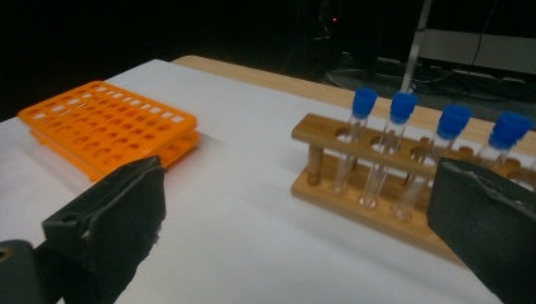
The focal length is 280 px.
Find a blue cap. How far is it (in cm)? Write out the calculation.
Pixel: (456, 114)
Edge pixels: (447, 138), (459, 106)
Apparent span = √((459 − 447)² + (138 − 106)²) = 34 px
Real span ≈ 2.2 cm
Depth = focal length × real span / apparent span = 280 × 2.2 / 34 = 18.1 cm
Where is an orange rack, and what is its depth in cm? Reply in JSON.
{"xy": [106, 127], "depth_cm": 33.6}
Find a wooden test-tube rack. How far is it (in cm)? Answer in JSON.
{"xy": [319, 129], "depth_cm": 23.8}
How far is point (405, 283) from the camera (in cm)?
21.5
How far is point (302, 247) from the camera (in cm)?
24.6
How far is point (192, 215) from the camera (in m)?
0.28
